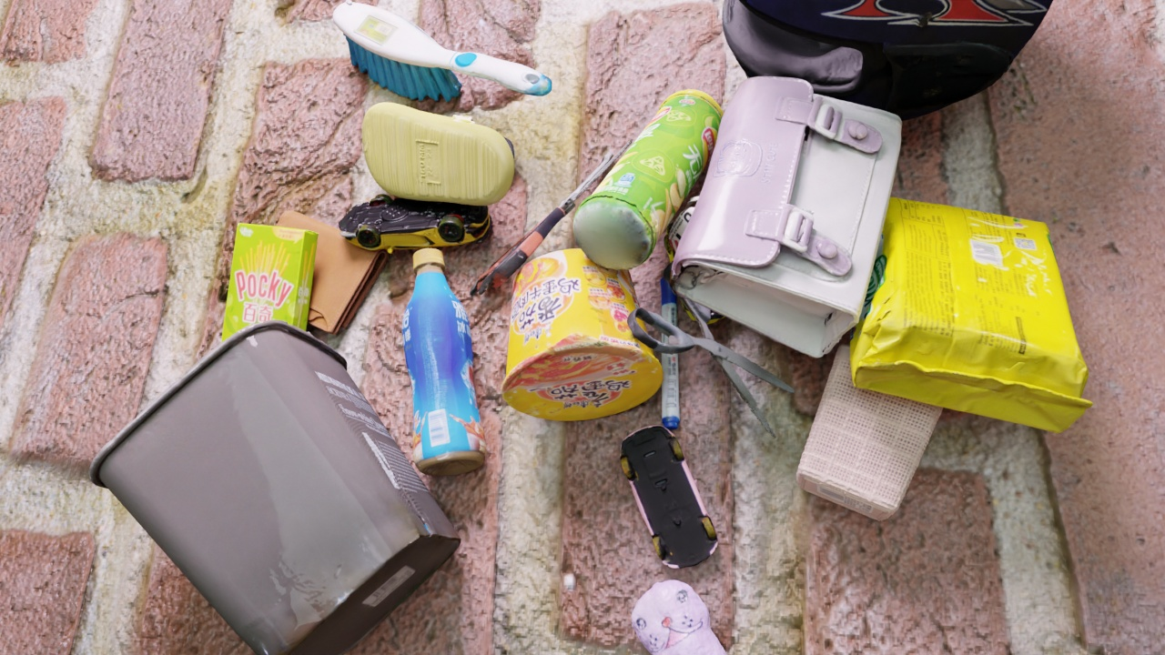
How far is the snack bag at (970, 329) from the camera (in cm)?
65.6
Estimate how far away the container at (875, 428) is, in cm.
67.2
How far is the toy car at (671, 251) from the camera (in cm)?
77.6
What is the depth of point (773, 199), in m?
0.62
